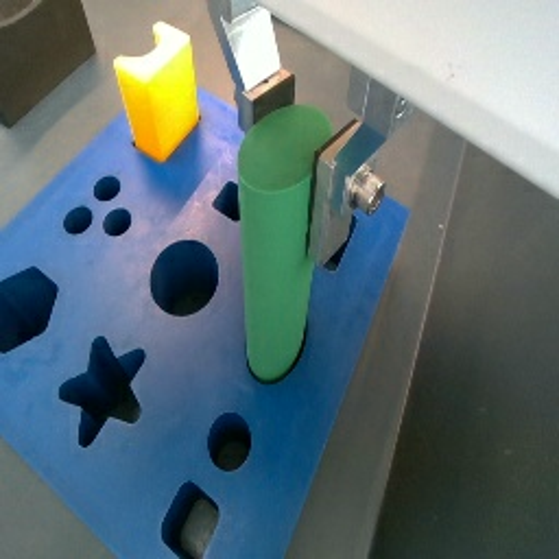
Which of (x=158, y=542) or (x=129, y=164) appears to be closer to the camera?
(x=158, y=542)

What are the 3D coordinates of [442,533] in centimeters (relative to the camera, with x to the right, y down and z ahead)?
(9.2, 10.3, 18.4)

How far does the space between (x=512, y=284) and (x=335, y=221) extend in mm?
173

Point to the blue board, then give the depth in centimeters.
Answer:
[129, 470], 17.1 centimeters

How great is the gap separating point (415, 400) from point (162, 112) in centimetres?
23.7

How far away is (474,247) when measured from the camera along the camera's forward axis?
288 mm

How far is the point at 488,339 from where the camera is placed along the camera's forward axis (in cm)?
22.2

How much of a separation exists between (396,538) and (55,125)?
39.8cm

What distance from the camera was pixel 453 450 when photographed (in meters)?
0.206

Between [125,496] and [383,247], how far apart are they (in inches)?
7.53

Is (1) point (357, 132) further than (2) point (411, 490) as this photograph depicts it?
No

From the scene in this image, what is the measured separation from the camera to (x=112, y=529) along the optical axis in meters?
0.160

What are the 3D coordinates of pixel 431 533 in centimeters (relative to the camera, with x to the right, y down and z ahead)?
(8.9, 10.7, 19.1)

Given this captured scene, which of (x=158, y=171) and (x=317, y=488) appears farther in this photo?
(x=158, y=171)

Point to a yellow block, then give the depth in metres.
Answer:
(156, 92), 0.226 metres

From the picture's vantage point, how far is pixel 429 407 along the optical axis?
244 millimetres

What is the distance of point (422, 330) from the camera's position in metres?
0.269

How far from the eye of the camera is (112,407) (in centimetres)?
22.3

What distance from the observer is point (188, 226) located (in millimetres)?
235
